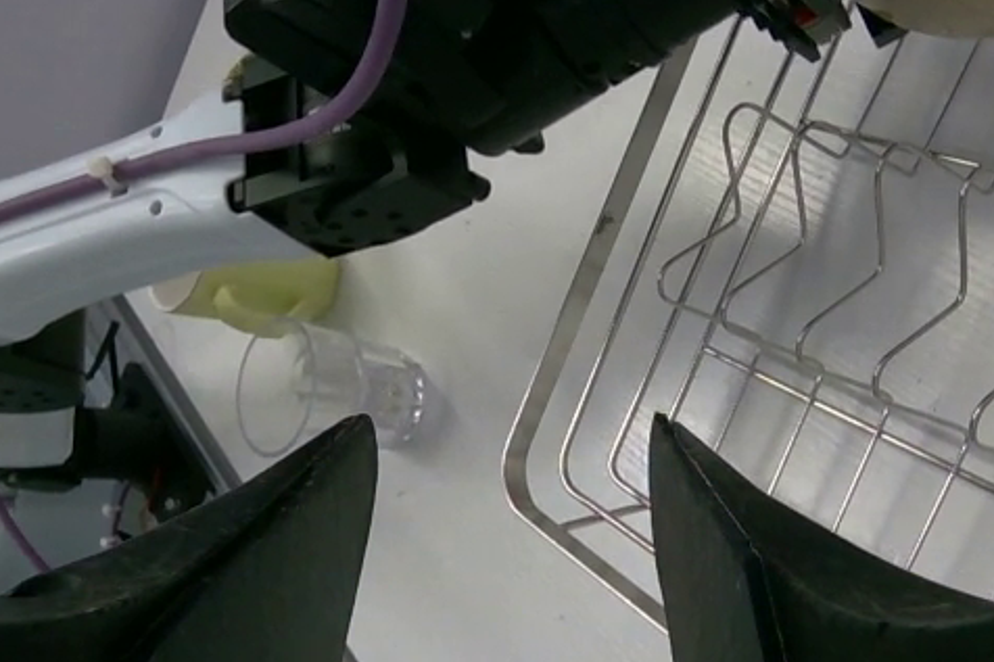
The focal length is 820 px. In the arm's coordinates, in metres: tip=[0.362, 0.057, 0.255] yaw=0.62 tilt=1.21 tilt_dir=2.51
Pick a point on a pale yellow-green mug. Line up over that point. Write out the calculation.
Pale yellow-green mug: at (245, 297)
Going straight down, the gripper lands at: (913, 478)
Gap right in the image ≈ -0.385 m
Gap up in the image ≈ 0.126 m
Image right, in the arm's axes = (cos(yaw), sin(yaw)) = (cos(0.62), sin(0.62)) = (0.814, 0.581)
Image up, in the arm's axes = (-sin(yaw), cos(yaw)) = (-0.581, 0.814)
Move = gap right × image right + gap up × image up = -0.385 × (0.814, 0.581) + 0.126 × (-0.581, 0.814) = (-0.387, -0.121) m
New position = tip + move = (0.362, 0.057) + (-0.387, -0.121) = (-0.025, -0.064) m
Length of the move = √((-0.387)² + (-0.121)²) = 0.405 m
Lined up already (within 0.02 m)? 0.405 ≥ 0.02, so no
